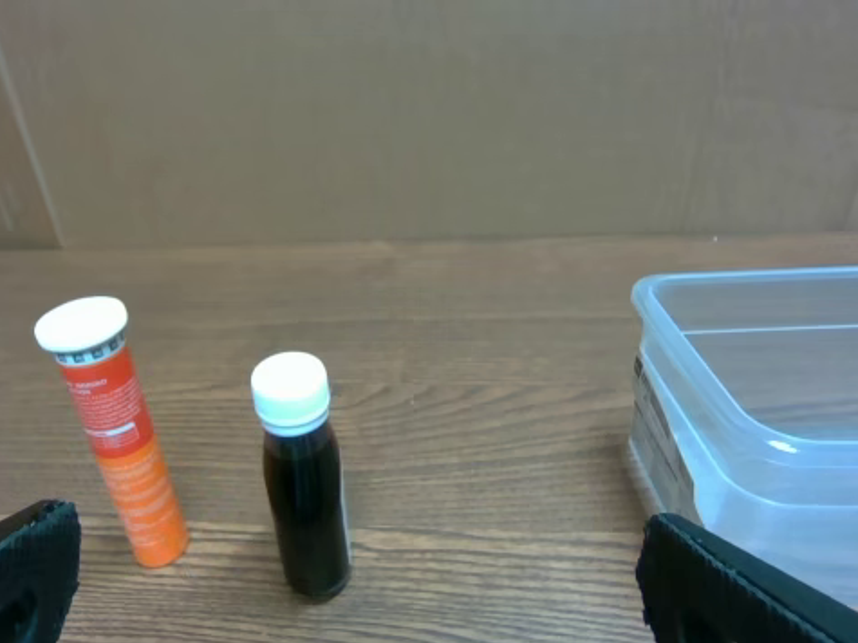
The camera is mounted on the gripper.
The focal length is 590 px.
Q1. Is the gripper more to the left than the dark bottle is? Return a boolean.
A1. False

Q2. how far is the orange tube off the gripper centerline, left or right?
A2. 10.1 centimetres to the left.

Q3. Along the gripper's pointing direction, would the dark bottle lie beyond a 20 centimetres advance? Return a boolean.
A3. False

